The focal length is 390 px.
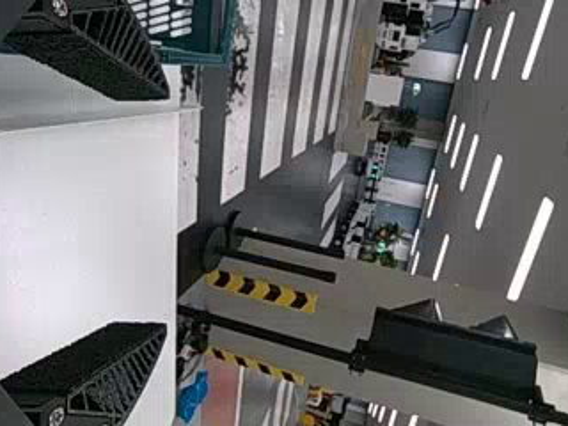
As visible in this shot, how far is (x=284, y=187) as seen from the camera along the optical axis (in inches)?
165.75

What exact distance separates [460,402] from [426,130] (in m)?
13.067

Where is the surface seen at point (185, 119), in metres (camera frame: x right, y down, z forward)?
(-0.514, -0.492, 2.068)

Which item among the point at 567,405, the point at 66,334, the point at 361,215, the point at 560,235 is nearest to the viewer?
the point at 66,334

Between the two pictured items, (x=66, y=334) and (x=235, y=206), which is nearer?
(x=66, y=334)

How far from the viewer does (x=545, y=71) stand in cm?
466.0

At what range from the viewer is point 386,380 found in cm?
254.7

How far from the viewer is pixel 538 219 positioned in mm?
3777

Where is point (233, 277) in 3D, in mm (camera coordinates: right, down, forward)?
(-348, 455, 2737)

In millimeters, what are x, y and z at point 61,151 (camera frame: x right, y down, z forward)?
(-249, -69, 449)

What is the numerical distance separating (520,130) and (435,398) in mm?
4218

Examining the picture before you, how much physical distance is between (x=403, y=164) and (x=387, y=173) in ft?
2.307

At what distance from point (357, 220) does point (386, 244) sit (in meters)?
1.488

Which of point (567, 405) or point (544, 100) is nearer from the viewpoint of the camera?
point (567, 405)

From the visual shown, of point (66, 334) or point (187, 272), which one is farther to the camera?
point (187, 272)

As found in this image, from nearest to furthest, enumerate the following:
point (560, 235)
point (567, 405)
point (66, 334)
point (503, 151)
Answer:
point (66, 334) → point (567, 405) → point (560, 235) → point (503, 151)

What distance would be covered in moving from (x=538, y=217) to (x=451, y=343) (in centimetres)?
288.7

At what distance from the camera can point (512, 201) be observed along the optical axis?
4808 mm

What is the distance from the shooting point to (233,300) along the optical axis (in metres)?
2.800

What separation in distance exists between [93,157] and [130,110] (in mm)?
74

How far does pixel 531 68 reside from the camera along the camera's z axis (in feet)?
17.136

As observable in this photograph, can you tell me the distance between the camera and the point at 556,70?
4.270 meters

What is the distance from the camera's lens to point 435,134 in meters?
13.911
